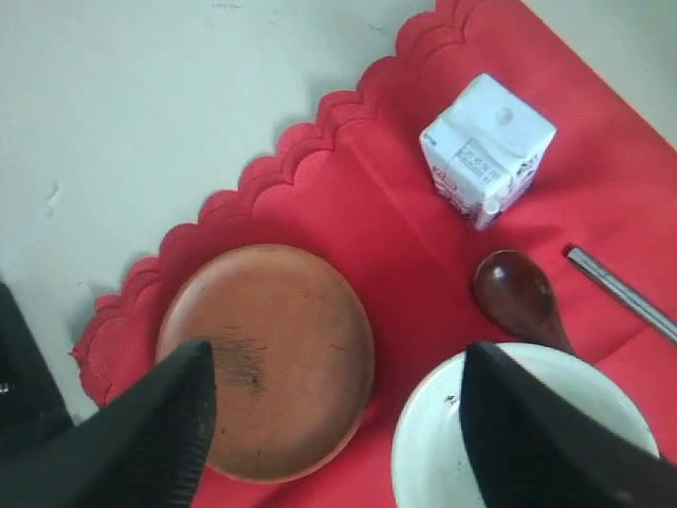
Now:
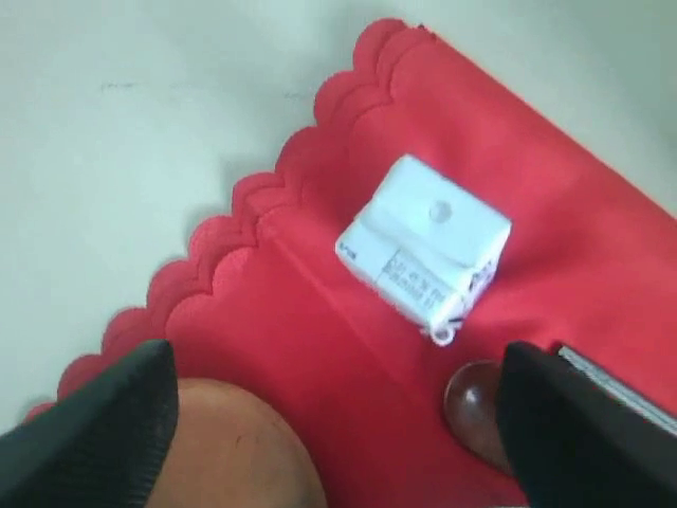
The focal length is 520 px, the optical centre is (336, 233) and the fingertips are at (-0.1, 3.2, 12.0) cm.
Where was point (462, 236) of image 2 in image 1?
[518, 135]
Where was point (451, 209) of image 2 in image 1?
[513, 115]
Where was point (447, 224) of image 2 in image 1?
[508, 125]
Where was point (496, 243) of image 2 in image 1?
[543, 142]
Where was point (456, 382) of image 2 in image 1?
[486, 262]
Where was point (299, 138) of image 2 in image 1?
[380, 64]
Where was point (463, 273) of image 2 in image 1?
[516, 161]
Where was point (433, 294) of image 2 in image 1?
[491, 174]
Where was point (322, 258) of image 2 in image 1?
[388, 163]
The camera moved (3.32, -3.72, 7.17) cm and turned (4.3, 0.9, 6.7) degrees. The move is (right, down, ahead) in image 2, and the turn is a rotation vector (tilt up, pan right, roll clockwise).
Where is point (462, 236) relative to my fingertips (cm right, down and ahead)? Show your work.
Same point in image 1: (518, 135)
Lens distortion: small
Without the rotation = (518, 135) rotated by (-4.3, -0.9, -6.7) degrees = (497, 156)
Shift in y = 156 - 236 = -80 px
Pixels from centre = 156 - 233 = -77 px
Depth = (focal length · move down - pixels from centre · move ahead) / shift = (520 · (-3.72) - (-77) · 7.17) / (-80) = (-1934.4 - (-552.09)) / (-80) = -1382.31 / (-80) = 17.3 cm
Right of the camera = (x - centre x) · depth / focal length = (462 - 336) · 17.3 / 520 = 4.2 cm
Down from the camera = (y - centre y) · depth / focal length = (236 - 233) · 17.3 / 520 = 0.1 cm
From the fingertips = (right, down, depth) - fingertips = (4.2, 0.1, 17.3) - (-0.1, 3.2, 12.0) = (4.3, -3.1, 5.3) cm
Between the fingers? no
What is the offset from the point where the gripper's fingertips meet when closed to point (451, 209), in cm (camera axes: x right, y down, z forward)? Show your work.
Same point in image 1: (513, 115)
Lens distortion: small
Without the rotation = (513, 115) rotated by (-4.3, -0.9, -6.7) degrees = (489, 137)
Shift in y = 137 - 209 = -72 px
Pixels from centre = 137 - 233 = -96 px
Depth = (focal length · move down - pixels from centre · move ahead) / shift = (520 · (-3.72) - (-96) · 7.17) / (-72) = (-1934.4 - (-688.32)) / (-72) = -1246.08 / (-72) = 17.3 cm
Right of the camera = (x - centre x) · depth / focal length = (451 - 336) · 17.3 / 520 = 3.8 cm
Down from the camera = (y - centre y) · depth / focal length = (209 - 233) · 17.3 / 520 = -0.8 cm
From the fingertips = (right, down, depth) - fingertips = (3.8, -0.8, 17.3) - (-0.1, 3.2, 12.0) = (3.9, -4.0, 5.3) cm
Between the fingers? no
